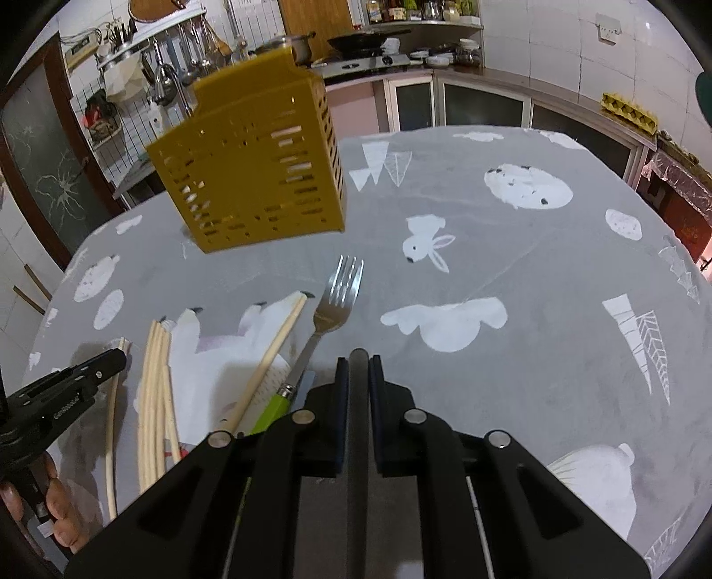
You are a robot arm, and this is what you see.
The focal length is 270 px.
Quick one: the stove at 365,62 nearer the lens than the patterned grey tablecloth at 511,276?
No
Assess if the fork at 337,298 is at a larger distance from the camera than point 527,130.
No
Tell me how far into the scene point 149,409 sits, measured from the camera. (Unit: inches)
5.7 inches
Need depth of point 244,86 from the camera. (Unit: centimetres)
18.7 centimetres
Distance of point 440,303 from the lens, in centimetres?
17.1 centimetres
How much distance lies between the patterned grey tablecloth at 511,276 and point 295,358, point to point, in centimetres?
15.7 centimetres
